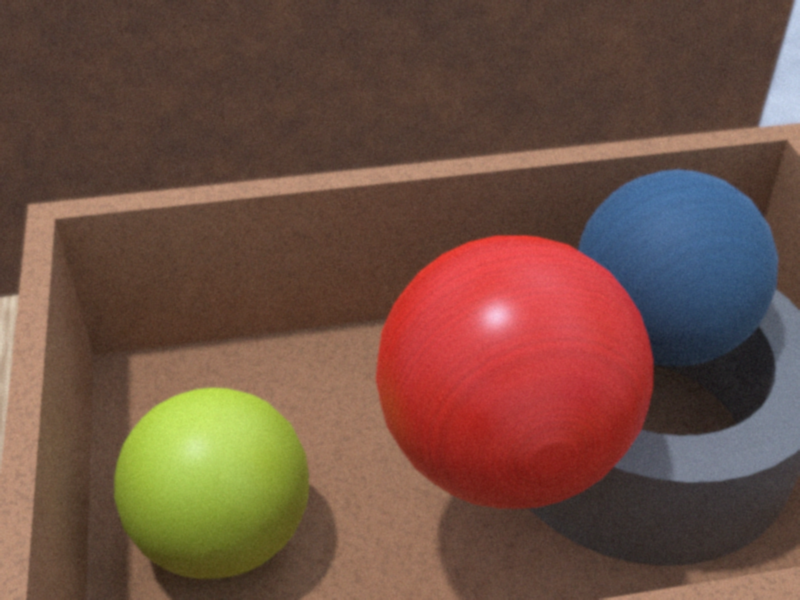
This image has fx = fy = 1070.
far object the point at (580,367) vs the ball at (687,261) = the ball at (687,261)
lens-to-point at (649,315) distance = 342 millimeters
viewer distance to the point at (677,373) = 430 millimeters
